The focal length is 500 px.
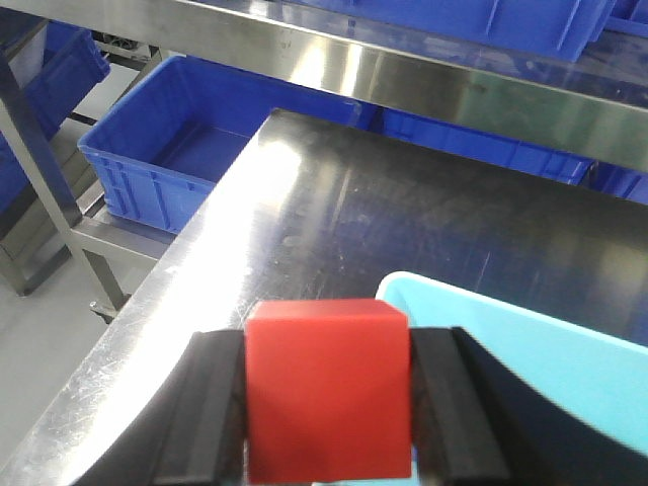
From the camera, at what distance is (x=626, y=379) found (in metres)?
0.293

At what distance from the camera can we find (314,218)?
0.450m

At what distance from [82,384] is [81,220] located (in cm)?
67.2

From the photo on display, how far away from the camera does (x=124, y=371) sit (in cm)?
34.9

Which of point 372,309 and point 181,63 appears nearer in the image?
point 372,309

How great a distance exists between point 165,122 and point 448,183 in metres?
0.747

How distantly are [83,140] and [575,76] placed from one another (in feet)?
2.477

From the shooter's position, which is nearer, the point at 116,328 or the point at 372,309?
the point at 372,309

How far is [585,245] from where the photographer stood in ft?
1.447

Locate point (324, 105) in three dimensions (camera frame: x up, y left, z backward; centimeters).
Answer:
(23.8, 0.2, -98.8)

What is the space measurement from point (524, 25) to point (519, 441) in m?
0.461

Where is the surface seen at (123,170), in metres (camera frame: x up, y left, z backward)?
(0.095, 0.345, -0.857)

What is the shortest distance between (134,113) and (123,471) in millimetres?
974

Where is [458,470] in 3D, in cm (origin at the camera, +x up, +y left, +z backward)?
(-3.5, -1.9, -7.2)

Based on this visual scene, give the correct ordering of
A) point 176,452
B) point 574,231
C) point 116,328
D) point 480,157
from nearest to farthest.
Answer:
point 176,452 → point 116,328 → point 574,231 → point 480,157

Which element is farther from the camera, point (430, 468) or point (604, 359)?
point (604, 359)

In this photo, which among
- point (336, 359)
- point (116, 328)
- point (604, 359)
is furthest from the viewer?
point (116, 328)

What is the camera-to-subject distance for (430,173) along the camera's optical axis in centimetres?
49.2

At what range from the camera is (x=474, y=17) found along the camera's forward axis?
46.5 cm

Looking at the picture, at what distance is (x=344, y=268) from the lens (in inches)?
16.23

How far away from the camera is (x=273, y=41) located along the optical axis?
18.92 inches

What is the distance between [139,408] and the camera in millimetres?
332

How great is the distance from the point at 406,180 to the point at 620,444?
41.9 centimetres
